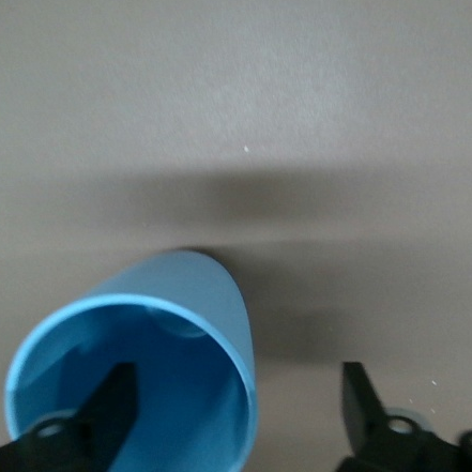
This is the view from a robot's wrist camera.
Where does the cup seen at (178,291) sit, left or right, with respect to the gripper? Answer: left
